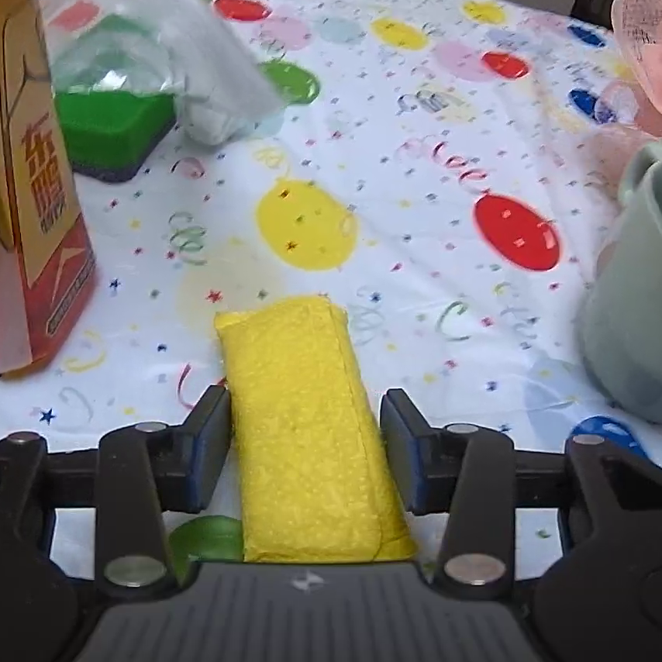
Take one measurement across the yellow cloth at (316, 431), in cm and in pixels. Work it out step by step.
Physical size ≈ 3.6 cm
Edge pixels: (235, 442), (377, 424)
Size in the image = √((377 − 235)² + (442 − 424)²) = 143 px
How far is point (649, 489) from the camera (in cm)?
7.6
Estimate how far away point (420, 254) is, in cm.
24.4
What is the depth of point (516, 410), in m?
0.194
